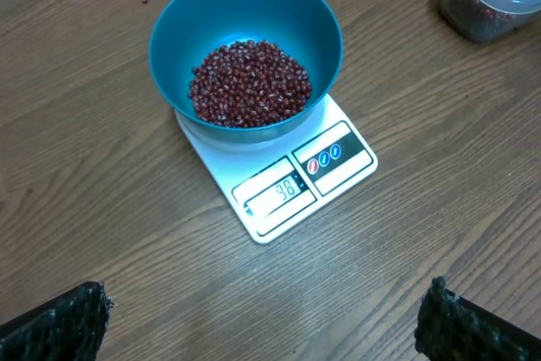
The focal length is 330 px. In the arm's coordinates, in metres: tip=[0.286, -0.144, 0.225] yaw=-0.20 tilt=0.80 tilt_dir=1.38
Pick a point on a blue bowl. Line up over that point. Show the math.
Blue bowl: pixel (200, 24)
Going straight down, the gripper lands at: (270, 302)
Error right in the picture ≈ -0.068 m
Error up in the picture ≈ 0.257 m
Picture right, in the arm's axes = (cos(yaw), sin(yaw)) = (cos(-0.20), sin(-0.20)) = (0.980, -0.199)
Picture up, in the arm's axes = (-sin(yaw), cos(yaw)) = (0.199, 0.980)
Move = error right * picture right + error up * picture up = -0.068 * (0.980, -0.199) + 0.257 * (0.199, 0.980) = (-0.015, 0.265) m
Target = tip + move = (0.286, -0.144) + (-0.015, 0.265) = (0.271, 0.121) m
Distance to move = sqrt((-0.015)^2 + 0.265^2) = 0.265 m
Lined up before the move (within 0.02 m)? 0.265 >= 0.02, so no
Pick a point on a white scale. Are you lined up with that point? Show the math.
White scale: pixel (281, 176)
Going straight down, the gripper lands at: (270, 302)
Error right in the picture ≈ 0.012 m
Error up in the picture ≈ 0.119 m
Picture right, in the arm's axes = (cos(yaw), sin(yaw)) = (cos(-0.20), sin(-0.20)) = (0.980, -0.199)
Picture up, in the arm's axes = (-sin(yaw), cos(yaw)) = (0.199, 0.980)
Move = error right * picture right + error up * picture up = 0.012 * (0.980, -0.199) + 0.119 * (0.199, 0.980) = (0.035, 0.114) m
Target = tip + move = (0.286, -0.144) + (0.035, 0.114) = (0.321, -0.030) m
Distance to move = sqrt(0.035^2 + 0.114^2) = 0.119 m
Lined up (within 0.02 m)? 0.119 >= 0.02, so no
